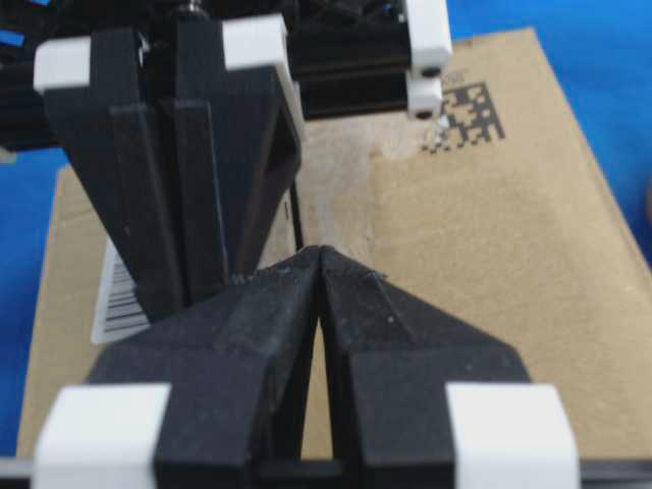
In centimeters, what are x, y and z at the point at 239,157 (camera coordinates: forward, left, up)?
(12.5, 1.4, 1.6)

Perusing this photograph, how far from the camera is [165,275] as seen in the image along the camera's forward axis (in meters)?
0.126

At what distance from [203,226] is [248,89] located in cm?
2.8

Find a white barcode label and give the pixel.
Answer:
(121, 295)

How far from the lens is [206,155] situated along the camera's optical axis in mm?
124

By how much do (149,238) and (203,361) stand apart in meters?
0.060

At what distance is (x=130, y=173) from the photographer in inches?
4.94

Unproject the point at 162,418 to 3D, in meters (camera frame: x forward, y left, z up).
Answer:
(0.063, 0.015, -0.017)

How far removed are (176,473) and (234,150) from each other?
76 mm

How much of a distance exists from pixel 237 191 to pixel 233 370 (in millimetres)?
61

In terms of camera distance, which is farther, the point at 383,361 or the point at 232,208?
the point at 232,208

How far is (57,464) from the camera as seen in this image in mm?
60

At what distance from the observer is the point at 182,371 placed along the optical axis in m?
0.069

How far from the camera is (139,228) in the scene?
12.6 centimetres

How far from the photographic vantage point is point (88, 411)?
6.4cm

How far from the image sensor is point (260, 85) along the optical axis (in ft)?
0.406
